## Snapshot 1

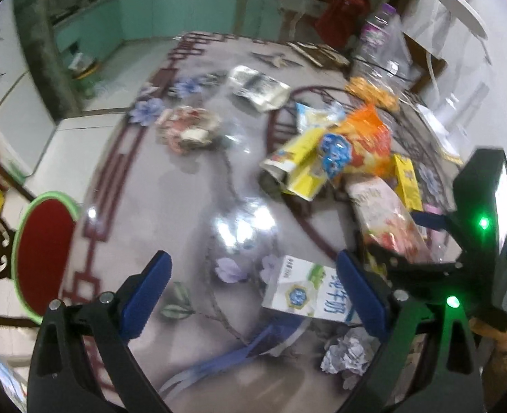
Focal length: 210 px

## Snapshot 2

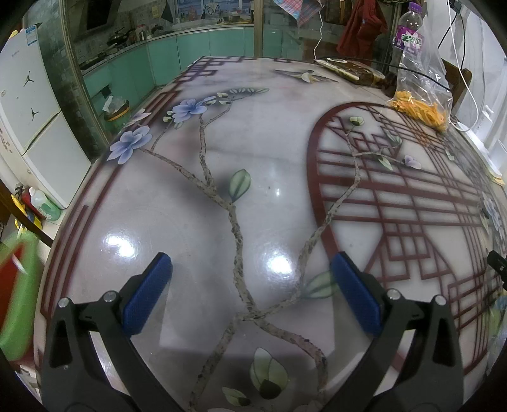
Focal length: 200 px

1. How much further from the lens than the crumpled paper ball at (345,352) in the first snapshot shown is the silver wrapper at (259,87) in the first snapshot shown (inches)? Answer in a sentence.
The depth of the silver wrapper at (259,87) in the first snapshot shown exceeds that of the crumpled paper ball at (345,352) in the first snapshot shown by 4.6 inches.
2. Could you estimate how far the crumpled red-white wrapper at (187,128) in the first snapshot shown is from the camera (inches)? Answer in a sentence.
The distance between the lens and the crumpled red-white wrapper at (187,128) in the first snapshot shown is 9.0 inches.
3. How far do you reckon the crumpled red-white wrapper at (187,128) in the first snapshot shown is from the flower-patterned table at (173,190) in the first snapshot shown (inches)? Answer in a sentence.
Taking depth into account, the crumpled red-white wrapper at (187,128) in the first snapshot shown and the flower-patterned table at (173,190) in the first snapshot shown are 3.0 inches apart.
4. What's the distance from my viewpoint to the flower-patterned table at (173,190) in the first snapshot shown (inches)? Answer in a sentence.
The flower-patterned table at (173,190) in the first snapshot shown has a depth from the camera of 9.5 inches.
